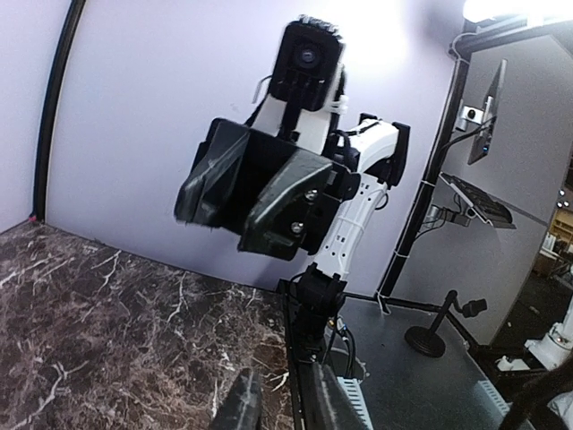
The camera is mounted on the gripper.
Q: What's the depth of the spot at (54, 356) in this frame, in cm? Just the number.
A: 32.8
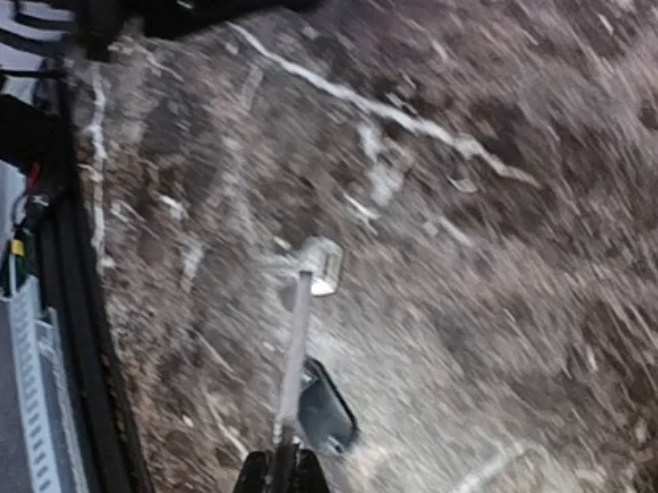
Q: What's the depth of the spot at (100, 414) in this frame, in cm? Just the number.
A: 30.8
